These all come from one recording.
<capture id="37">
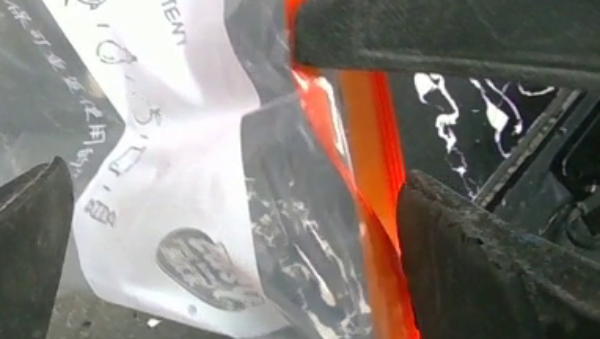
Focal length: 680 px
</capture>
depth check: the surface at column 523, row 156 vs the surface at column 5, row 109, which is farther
Farther: the surface at column 523, row 156
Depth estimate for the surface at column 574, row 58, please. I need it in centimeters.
Estimated at 13 cm.
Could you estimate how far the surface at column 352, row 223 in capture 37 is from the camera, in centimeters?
Somewhere near 14 cm.
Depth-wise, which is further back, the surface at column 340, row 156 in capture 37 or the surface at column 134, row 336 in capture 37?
The surface at column 134, row 336 in capture 37 is deeper.
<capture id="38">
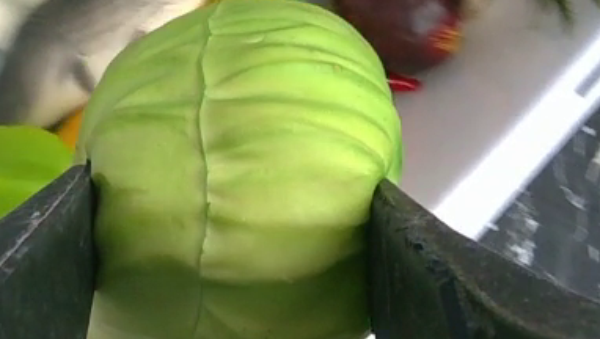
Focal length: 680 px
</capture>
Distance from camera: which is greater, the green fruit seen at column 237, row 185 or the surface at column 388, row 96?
The surface at column 388, row 96, by depth.
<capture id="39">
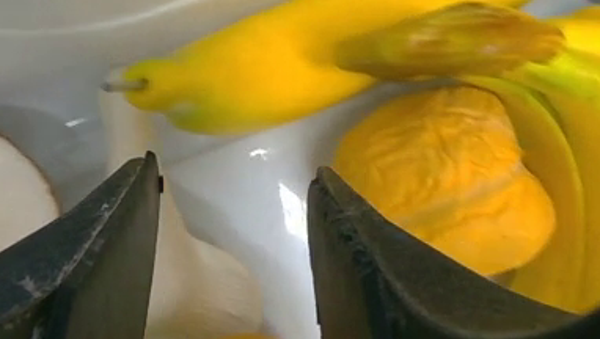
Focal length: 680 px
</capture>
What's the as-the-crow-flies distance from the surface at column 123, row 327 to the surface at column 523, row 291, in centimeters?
Around 14 cm.
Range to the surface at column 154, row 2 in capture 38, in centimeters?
33 cm, roughly.
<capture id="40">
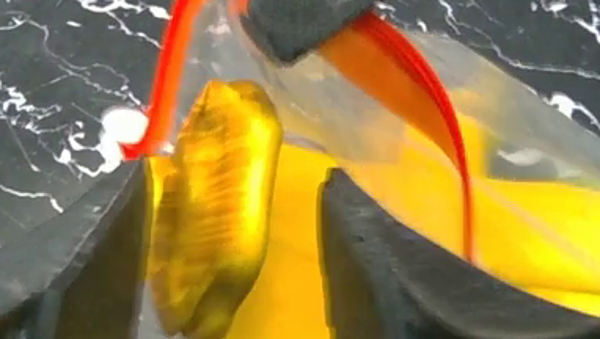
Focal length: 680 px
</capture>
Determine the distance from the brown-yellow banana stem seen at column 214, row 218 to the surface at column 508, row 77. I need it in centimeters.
approx 36 cm
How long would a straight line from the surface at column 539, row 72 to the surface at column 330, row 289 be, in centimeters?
I'd say 37 cm.
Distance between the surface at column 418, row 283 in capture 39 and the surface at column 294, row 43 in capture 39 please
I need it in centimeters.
I get 12 cm.
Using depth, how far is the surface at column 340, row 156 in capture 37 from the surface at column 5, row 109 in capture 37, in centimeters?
roughly 21 cm
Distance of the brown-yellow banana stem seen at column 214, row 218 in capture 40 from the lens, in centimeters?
About 13 cm.
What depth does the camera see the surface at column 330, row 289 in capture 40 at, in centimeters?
Roughly 13 cm from the viewpoint.
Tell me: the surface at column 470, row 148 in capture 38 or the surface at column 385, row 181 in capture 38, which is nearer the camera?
The surface at column 385, row 181 in capture 38, it seems.
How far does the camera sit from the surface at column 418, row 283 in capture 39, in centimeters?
About 9 cm from the camera.
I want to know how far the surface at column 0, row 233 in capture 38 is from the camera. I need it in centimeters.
Estimated at 10 cm.
